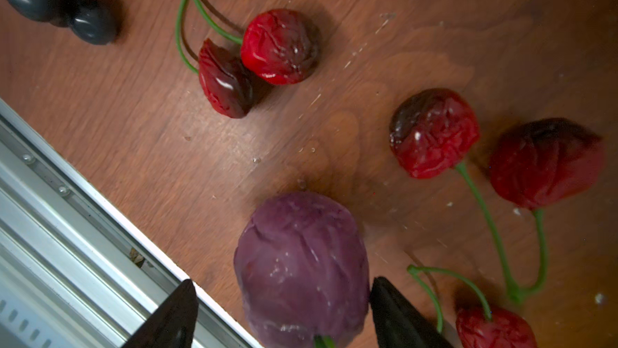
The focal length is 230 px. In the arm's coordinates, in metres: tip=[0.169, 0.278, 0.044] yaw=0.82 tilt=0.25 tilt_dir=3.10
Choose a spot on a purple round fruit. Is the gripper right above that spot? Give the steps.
Purple round fruit: at (301, 271)
Going straight down, the gripper lands at: (282, 291)
Error right in the image ≈ 0.009 m
Error up in the image ≈ 0.022 m
Image right, in the arm's axes = (cos(yaw), sin(yaw)) = (cos(0.82), sin(0.82)) = (0.682, 0.731)
Image up, in the arm's axes = (-sin(yaw), cos(yaw)) = (-0.731, 0.682)
Move = error right * image right + error up * image up = 0.009 * (0.682, 0.731) + 0.022 * (-0.731, 0.682) = (-0.010, 0.022) m
Goal = tip + move = (0.169, 0.278) + (-0.010, 0.022) = (0.159, 0.300) m
Distance to move = sqrt((-0.010)^2 + 0.022^2) = 0.024 m
Lined up (within 0.02 m)? 0.024 >= 0.02, so no
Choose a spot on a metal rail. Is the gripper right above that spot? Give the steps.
Metal rail: at (72, 207)
Going straight down, the gripper lands at: (282, 291)
Error right in the image ≈ -0.157 m
Error up in the image ≈ -0.002 m
Image right, in the arm's axes = (cos(yaw), sin(yaw)) = (cos(0.82), sin(0.82)) = (0.682, 0.731)
Image up, in the arm's axes = (-sin(yaw), cos(yaw)) = (-0.731, 0.682)
Move = error right * image right + error up * image up = -0.157 * (0.682, 0.731) + (-0.002) * (-0.731, 0.682) = (-0.106, -0.116) m
Goal = tip + move = (0.169, 0.278) + (-0.106, -0.116) = (0.063, 0.162) m
Distance to move = sqrt((-0.106)^2 + (-0.116)^2) = 0.157 m
Lined up (within 0.02 m)? 0.157 >= 0.02, so no
